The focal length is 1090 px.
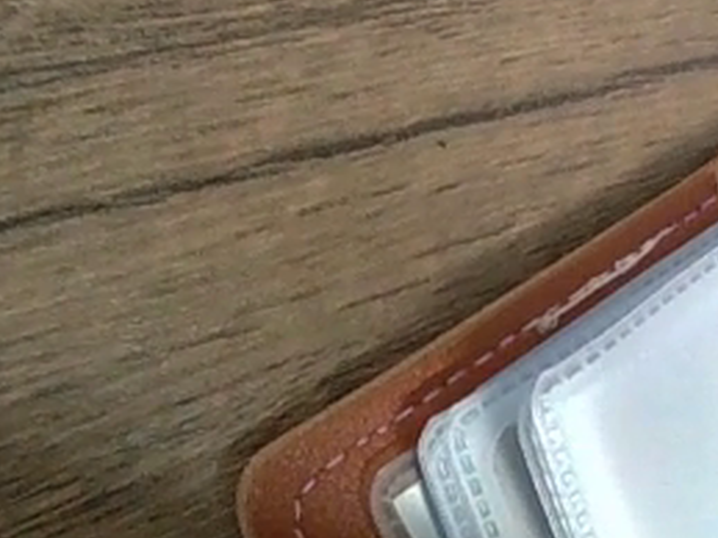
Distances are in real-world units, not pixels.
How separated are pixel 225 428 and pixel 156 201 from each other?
0.058ft

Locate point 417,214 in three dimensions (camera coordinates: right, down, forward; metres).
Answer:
(0.005, -0.005, 0.094)

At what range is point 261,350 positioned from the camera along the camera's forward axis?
87 millimetres

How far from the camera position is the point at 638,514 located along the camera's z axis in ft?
0.30

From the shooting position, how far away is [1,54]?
7.8cm

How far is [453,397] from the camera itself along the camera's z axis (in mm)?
91

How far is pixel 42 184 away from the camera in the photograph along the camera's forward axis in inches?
3.12

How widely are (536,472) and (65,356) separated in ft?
0.12

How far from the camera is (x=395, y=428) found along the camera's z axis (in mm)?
88

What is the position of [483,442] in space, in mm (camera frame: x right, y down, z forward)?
(10, 14, 87)

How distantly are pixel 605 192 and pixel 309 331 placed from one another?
1.36 inches

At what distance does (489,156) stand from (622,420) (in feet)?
0.09

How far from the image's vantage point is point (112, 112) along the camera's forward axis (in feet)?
0.27

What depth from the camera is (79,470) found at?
80 millimetres

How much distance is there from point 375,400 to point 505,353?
0.041ft

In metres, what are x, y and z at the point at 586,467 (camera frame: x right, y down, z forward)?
(0.019, 0.016, 0.088)

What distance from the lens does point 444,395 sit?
0.296ft
